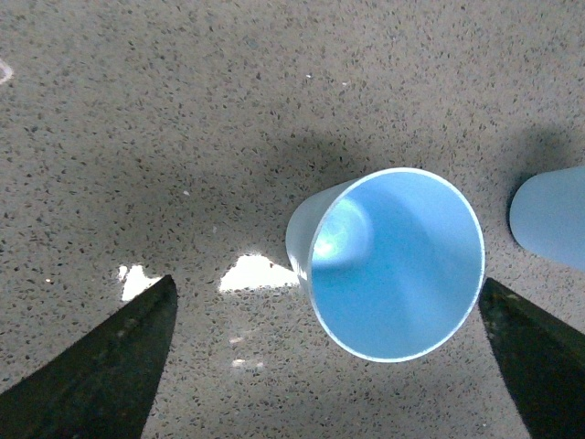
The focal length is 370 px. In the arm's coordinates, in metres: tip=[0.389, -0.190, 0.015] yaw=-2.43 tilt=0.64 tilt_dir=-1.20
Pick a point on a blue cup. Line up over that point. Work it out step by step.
Blue cup: pixel (385, 246)
Going straight down, the gripper lands at: (259, 271)
Gap right in the image: about 0.066 m
Gap up in the image: about 0.016 m
Image right, in the arm's axes = (cos(yaw), sin(yaw)) = (cos(-2.43), sin(-2.43)) = (-0.757, -0.653)
Image up, in the arm's axes = (-sin(yaw), cos(yaw)) = (0.653, -0.757)
Move = gap right * image right + gap up * image up = 0.066 * (-0.757, -0.653) + 0.016 * (0.653, -0.757) = (-0.040, -0.055) m
Goal = tip + move = (0.389, -0.190) + (-0.040, -0.055) = (0.349, -0.245) m
Length of the move = sqrt((-0.040)^2 + (-0.055)^2) = 0.068 m
Already lined up (within 0.02 m)? 0.068 >= 0.02, so no
